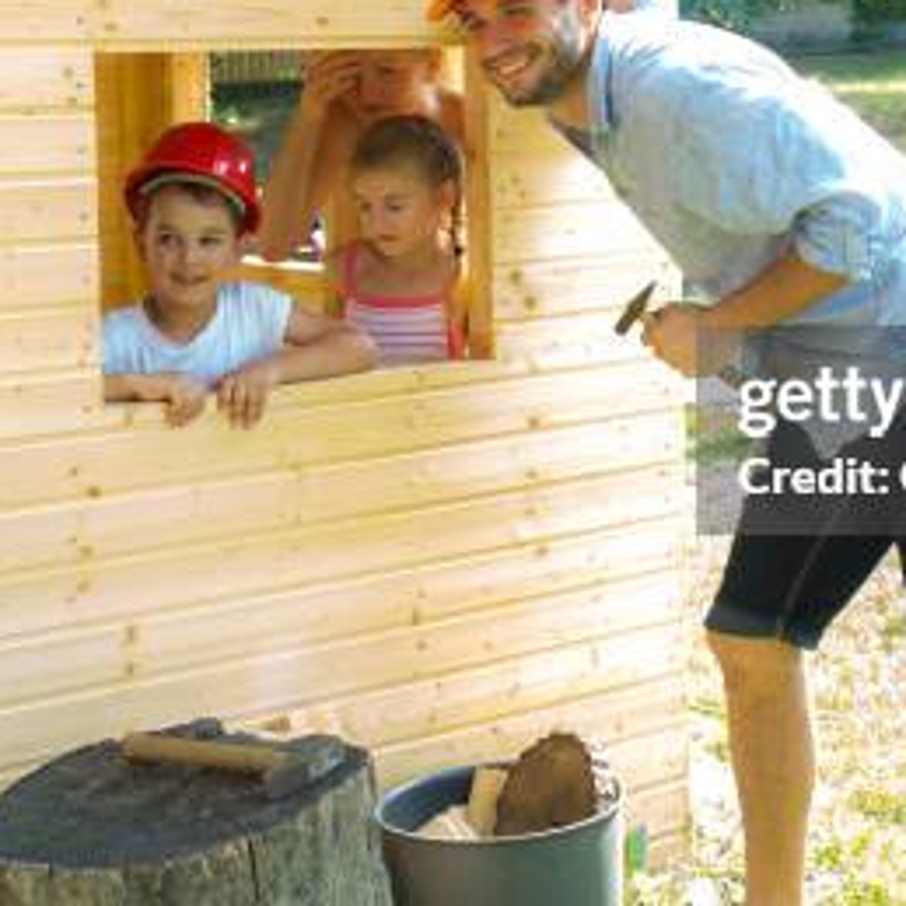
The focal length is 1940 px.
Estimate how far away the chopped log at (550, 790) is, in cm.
458.6
